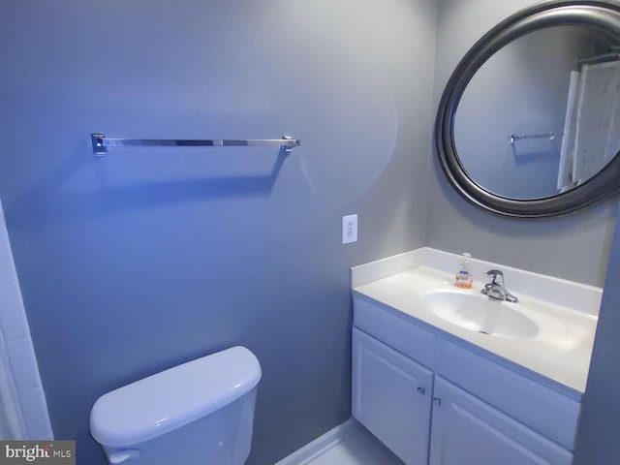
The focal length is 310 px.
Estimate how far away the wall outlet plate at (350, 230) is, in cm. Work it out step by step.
Edge pixels: (349, 214), (349, 243)
Actual size ≈ 13.2 cm
Size in pixels = 243 − 214 = 29 px
Distance = focal length × actual size / size in pixels = 310 × 13.2 / 29 = 141.1 cm
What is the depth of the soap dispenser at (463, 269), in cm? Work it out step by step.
Edge pixels: (468, 252), (463, 288)
Actual size ≈ 17.4 cm
Size in pixels = √((468 − 463)² + (288 − 252)²) = 36 px
Distance = focal length × actual size / size in pixels = 310 × 17.4 / 36 = 149.8 cm
